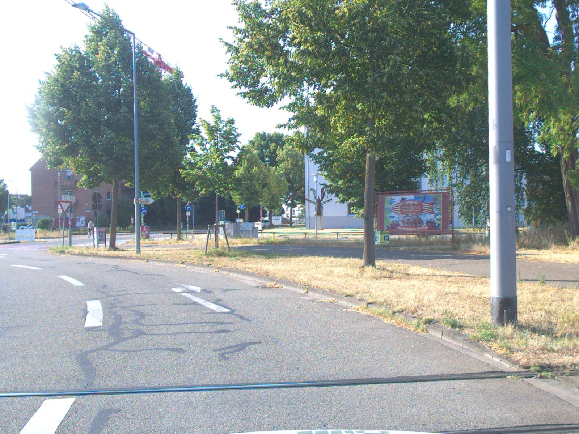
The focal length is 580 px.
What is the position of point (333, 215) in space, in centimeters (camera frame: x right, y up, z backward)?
(494, 13, -6492)

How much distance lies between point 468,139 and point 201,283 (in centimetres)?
1715

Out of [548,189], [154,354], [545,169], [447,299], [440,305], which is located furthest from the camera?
[548,189]

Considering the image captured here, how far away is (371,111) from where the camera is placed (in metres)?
12.5

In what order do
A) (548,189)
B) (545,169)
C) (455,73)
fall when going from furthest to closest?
(548,189)
(545,169)
(455,73)

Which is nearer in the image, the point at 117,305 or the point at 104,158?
the point at 117,305

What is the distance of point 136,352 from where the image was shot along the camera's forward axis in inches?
277

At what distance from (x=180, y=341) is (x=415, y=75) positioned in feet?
25.8

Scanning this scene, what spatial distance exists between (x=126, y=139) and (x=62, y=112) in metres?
3.18

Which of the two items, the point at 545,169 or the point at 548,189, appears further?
the point at 548,189

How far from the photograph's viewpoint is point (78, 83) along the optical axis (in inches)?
1120

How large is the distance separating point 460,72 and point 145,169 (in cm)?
2013

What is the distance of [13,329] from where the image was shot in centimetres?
870

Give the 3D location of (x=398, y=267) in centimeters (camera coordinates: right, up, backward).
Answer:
(324, -143, -1731)

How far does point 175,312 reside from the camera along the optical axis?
1007cm

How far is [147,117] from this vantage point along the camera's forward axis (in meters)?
31.5

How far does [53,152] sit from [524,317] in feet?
82.9

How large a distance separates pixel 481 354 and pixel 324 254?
59.1 ft

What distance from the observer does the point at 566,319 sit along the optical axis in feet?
26.7

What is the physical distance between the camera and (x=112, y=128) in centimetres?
2832

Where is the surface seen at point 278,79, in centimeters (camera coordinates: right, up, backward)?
(-27, 312, -1388)

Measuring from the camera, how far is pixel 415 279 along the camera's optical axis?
14.1 metres
